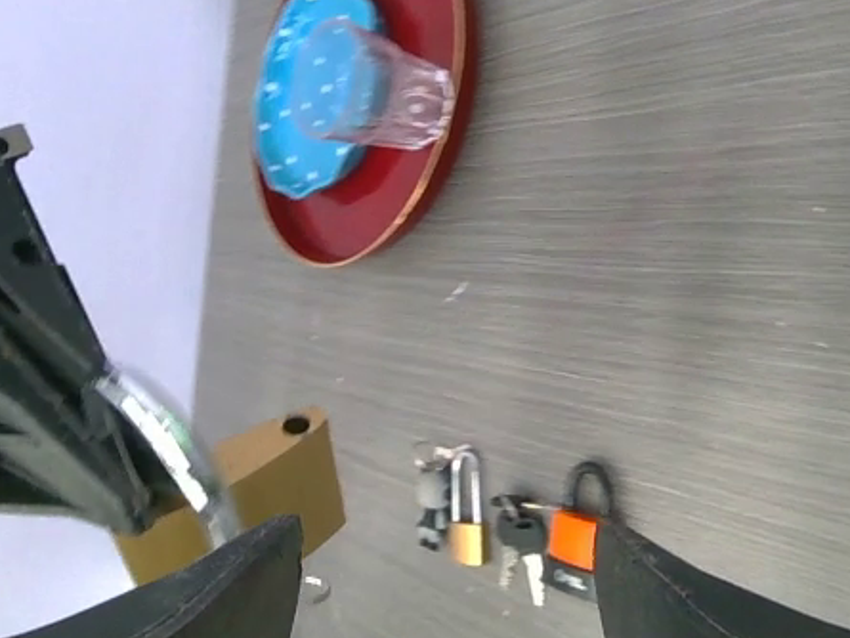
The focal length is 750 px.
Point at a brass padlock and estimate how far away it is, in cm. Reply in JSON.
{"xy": [468, 537], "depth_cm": 52.1}
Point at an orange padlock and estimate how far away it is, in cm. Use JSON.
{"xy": [575, 524], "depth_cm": 43.8}
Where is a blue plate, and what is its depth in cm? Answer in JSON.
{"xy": [298, 165], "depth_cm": 63.6}
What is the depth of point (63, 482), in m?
0.18
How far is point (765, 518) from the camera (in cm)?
38.0
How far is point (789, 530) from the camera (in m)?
0.37
